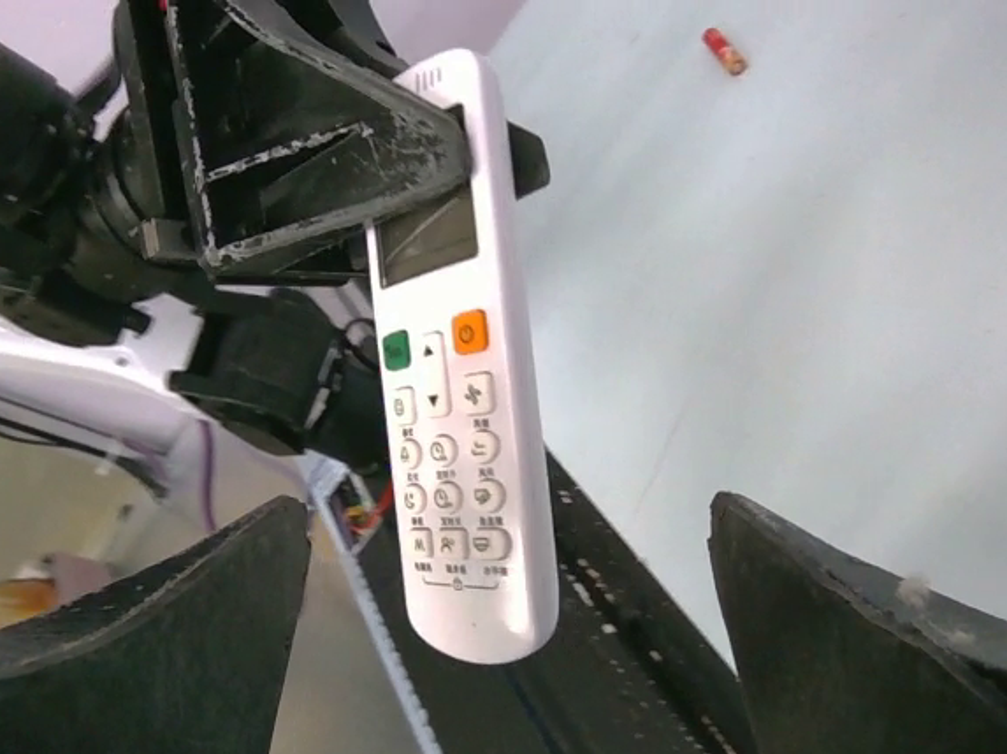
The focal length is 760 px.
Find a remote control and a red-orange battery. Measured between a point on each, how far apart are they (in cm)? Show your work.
Remote control: pixel (445, 276), depth ≈ 17.7 cm
Red-orange battery: pixel (714, 39), depth ≈ 45.5 cm
Offset in the image plane ≈ 24.3 cm
Depth offset = 45.5 - 17.7 = 27.8 cm
Total distance = √(offset in the image plane² + depth offset²) = √(24.3² + 27.8²) = 36.9 cm
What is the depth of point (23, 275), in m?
0.297
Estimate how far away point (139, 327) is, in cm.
42.9
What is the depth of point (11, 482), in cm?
79.3
